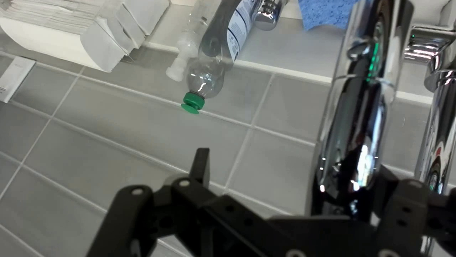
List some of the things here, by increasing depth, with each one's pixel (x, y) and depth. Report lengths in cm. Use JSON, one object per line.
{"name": "translucent plastic bottle", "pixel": [229, 27], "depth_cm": 37.7}
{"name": "translucent plastic bottle", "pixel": [188, 43], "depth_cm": 41.2}
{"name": "white paper towel stack", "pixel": [96, 34], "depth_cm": 42.8}
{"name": "white wall switch", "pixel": [15, 75], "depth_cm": 61.1}

